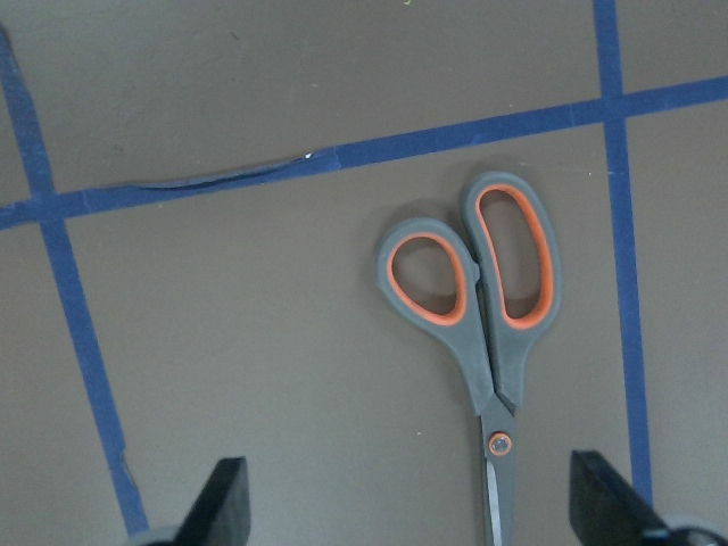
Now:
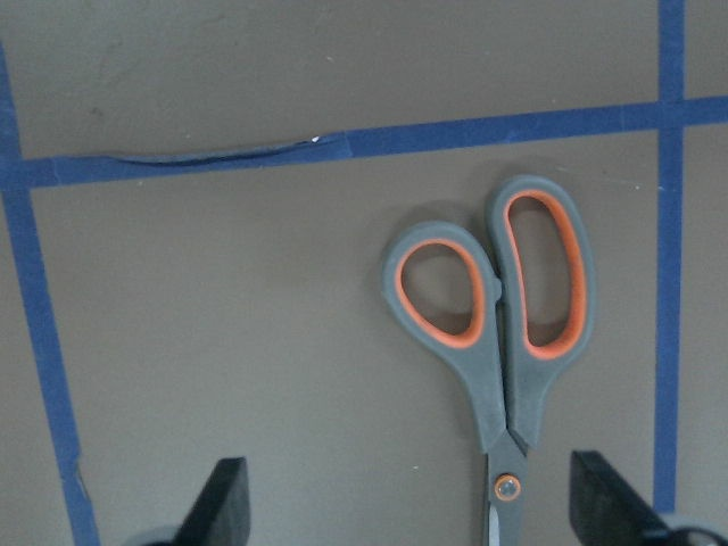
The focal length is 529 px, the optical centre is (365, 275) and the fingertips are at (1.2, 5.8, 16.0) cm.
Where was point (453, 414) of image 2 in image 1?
[447, 383]
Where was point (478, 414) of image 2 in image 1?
[469, 381]
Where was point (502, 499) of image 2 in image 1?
[496, 455]
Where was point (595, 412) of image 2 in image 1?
[571, 372]
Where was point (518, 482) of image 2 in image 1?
[509, 439]
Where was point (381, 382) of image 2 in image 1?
[383, 361]
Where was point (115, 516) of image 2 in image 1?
[160, 500]
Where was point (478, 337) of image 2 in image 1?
[462, 314]
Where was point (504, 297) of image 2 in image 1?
[482, 278]
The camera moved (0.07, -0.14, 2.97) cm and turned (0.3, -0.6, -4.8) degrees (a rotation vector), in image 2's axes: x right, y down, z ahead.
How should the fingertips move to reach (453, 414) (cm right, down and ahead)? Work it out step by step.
In image 1: (447, 383)
Lens distortion: small
Corrected for the turn = (447, 383) rotated by (-0.3, 0.6, 4.8) degrees = (443, 393)
Shift in y = 393 - 414 = -21 px
Pixels from centre = 393 - 275 = 118 px
Depth = (focal length * move down - pixels from centre * move ahead) / shift = (529 * (-0.14) - 118 * 2.97) / (-21) = (-74.06 - 350.46) / (-21) = -424.52 / (-21) = 20.2 cm
Right of the camera = (x - centre x) * depth / focal length = (453 - 365) * 20.2 / 529 = 3.4 cm
Down from the camera = (y - centre y) * depth / focal length = (414 - 275) * 20.2 / 529 = 5.3 cm
From the fingertips = (right, down, depth) - fingertips = (3.4, 5.3, 20.2) - (1.2, 5.8, 16.0) = (2.2, -0.5, 4.2) cm
If I closed now, would that point be between the fingertips? no
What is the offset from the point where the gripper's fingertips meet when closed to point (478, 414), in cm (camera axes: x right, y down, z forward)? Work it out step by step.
In image 1: (469, 381)
Lens distortion: small
Corrected for the turn = (469, 381) rotated by (-0.3, 0.6, 4.8) degrees = (465, 393)
Shift in y = 393 - 414 = -21 px
Pixels from centre = 393 - 275 = 118 px
Depth = (focal length * move down - pixels from centre * move ahead) / shift = (529 * (-0.14) - 118 * 2.97) / (-21) = (-74.06 - 350.46) / (-21) = -424.52 / (-21) = 20.2 cm
Right of the camera = (x - centre x) * depth / focal length = (478 - 365) * 20.2 / 529 = 4.3 cm
Down from the camera = (y - centre y) * depth / focal length = (414 - 275) * 20.2 / 529 = 5.3 cm
From the fingertips = (right, down, depth) - fingertips = (4.3, 5.3, 20.2) - (1.2, 5.8, 16.0) = (3.1, -0.5, 4.2) cm
If I closed now, would that point be between the fingertips? no
